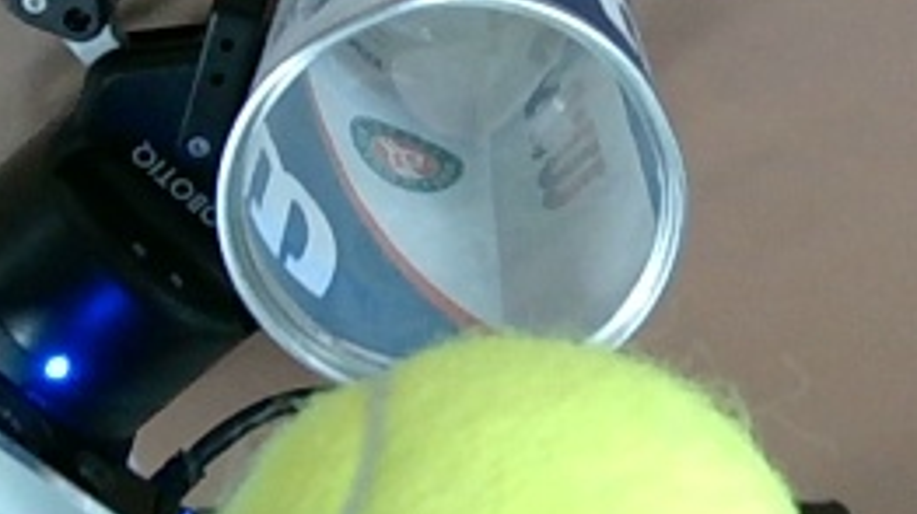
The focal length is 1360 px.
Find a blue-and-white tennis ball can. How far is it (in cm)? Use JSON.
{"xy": [453, 162], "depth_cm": 32.2}
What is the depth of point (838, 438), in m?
0.546
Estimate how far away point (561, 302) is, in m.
0.281
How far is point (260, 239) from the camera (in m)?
0.256
